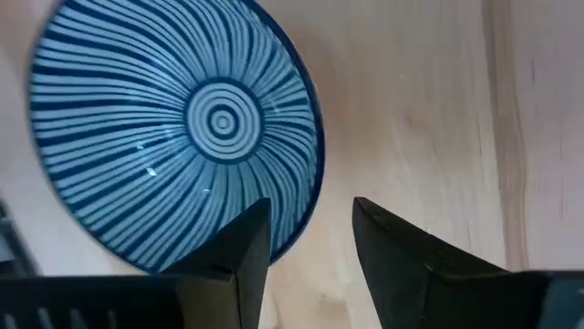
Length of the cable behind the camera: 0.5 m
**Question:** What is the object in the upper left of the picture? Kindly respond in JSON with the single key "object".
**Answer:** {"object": "striped bowl"}

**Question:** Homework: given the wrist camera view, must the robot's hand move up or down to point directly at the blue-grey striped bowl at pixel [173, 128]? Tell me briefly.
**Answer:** It's up.

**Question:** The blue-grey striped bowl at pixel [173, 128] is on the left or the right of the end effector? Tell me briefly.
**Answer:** Left.

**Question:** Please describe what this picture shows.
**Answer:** A round dish with dark blue and pale stripes radiating from concentric rings at its centre rests on a light wooden surface, with two black gripper fingers at the lower edge of the view.

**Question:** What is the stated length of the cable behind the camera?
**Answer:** 0.5 m

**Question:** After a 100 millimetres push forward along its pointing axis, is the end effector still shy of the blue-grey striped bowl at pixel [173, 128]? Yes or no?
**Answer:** No.

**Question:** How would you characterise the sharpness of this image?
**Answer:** Somewhat soft and blurry

